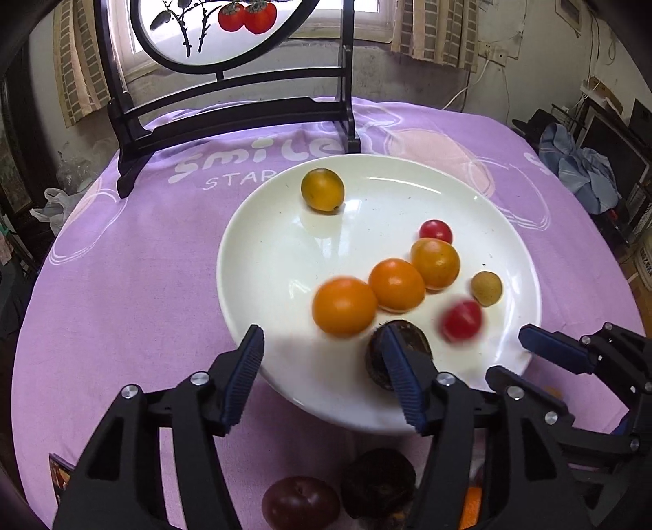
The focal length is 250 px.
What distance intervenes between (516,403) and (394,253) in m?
0.159

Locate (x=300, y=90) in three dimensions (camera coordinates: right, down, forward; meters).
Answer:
(-0.083, -0.673, 0.772)

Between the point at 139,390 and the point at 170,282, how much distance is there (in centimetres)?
14.7

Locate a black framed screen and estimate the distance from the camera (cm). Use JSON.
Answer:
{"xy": [228, 118], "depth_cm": 29.7}

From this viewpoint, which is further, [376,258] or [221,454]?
[376,258]

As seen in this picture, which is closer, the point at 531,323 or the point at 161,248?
the point at 531,323

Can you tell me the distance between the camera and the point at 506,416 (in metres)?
0.050

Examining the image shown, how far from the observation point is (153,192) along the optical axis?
0.859 feet

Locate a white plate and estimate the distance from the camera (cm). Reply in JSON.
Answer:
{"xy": [366, 410], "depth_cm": 11.6}

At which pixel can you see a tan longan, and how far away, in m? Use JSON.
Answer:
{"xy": [486, 288], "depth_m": 0.158}

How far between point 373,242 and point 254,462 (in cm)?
18.9

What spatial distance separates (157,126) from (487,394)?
0.462 metres

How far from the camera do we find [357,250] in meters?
0.204

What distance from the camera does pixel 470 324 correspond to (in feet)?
0.443

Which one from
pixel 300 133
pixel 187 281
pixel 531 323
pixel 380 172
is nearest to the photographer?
pixel 531 323

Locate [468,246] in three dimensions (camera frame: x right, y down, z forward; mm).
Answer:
(138, -21, 206)

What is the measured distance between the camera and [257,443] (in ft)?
0.403

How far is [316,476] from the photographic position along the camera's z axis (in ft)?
0.364

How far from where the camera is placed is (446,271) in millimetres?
157

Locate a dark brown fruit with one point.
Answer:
[412, 338]

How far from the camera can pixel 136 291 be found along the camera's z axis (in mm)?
180
